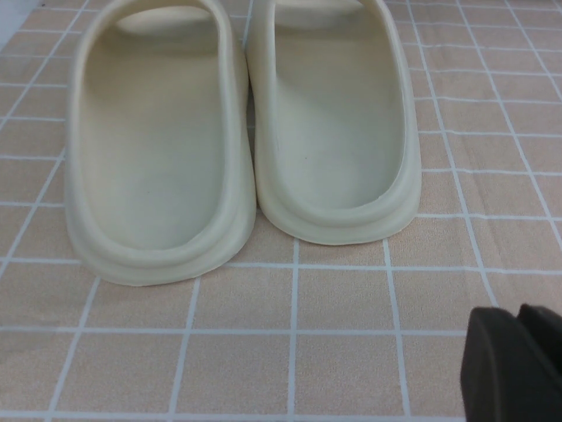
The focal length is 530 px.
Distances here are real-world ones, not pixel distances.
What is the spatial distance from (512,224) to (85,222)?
0.233 m

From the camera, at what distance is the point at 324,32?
388mm

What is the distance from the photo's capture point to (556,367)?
91 mm

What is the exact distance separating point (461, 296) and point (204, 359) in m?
0.131

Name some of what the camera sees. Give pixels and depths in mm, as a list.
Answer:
- tiled floor (339, 375): 235 mm
- cream slides (335, 116): 342 mm

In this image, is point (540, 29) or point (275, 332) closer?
point (275, 332)

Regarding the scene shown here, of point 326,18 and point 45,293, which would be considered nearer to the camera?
point 45,293

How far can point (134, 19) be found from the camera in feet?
1.153

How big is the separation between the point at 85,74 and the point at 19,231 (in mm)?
97

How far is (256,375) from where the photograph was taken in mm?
237

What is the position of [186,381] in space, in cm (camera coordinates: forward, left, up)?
(23.6, 4.2, -7.6)

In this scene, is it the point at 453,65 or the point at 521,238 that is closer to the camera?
the point at 521,238

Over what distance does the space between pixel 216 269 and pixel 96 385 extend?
0.081 metres

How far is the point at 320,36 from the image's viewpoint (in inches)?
15.21

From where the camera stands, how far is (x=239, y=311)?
0.263m

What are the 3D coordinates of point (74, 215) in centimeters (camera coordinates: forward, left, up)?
(27.0, 10.3, -0.2)

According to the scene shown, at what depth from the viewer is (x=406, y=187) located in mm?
291

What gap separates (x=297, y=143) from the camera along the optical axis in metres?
0.323
